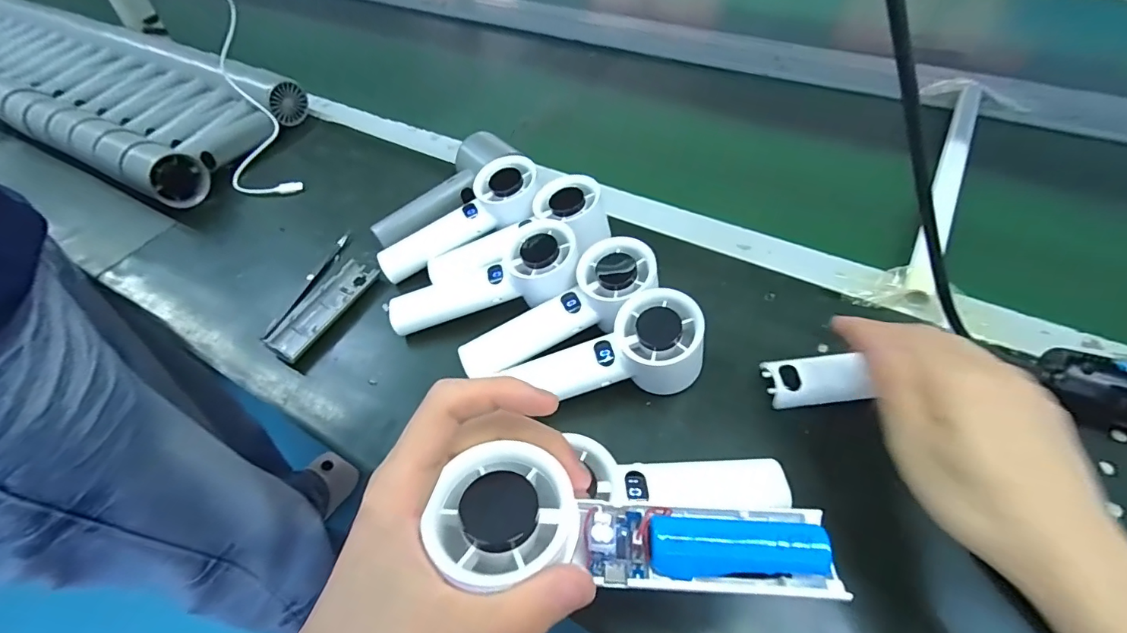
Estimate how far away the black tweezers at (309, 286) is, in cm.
44.0
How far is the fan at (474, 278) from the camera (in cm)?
38.8
